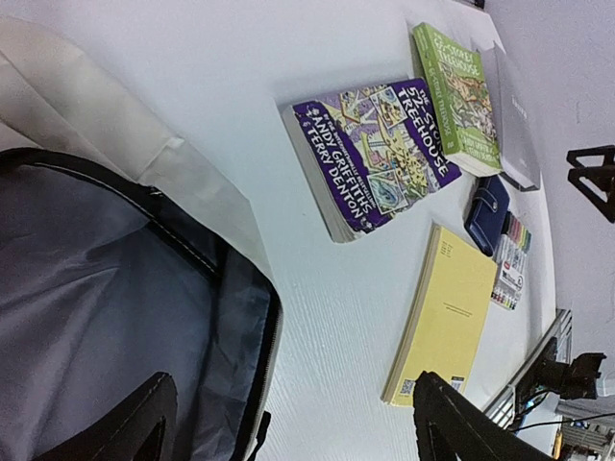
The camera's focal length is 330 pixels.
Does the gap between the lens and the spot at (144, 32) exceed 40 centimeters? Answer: No.
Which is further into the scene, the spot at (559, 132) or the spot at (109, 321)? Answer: spot at (559, 132)
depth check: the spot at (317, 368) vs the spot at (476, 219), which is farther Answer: spot at (476, 219)
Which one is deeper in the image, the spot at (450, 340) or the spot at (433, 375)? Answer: spot at (450, 340)
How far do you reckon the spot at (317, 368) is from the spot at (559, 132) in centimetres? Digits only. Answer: 65.5
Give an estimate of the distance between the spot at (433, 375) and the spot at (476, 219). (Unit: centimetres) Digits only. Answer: 36.5
